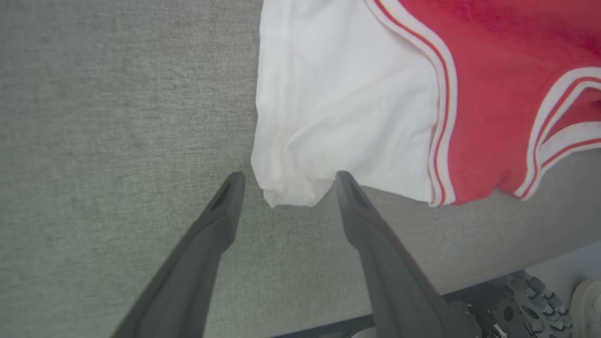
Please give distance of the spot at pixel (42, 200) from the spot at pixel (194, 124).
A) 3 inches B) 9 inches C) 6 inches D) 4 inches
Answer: A)
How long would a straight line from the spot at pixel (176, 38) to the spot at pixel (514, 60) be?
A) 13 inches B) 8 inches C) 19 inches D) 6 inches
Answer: B)
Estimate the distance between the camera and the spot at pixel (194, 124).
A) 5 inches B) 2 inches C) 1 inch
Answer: A)
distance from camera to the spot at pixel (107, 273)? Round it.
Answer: 4 inches
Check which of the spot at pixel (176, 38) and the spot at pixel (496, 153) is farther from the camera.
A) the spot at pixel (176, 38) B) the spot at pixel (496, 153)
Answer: B)
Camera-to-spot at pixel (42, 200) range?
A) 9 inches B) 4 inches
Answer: B)
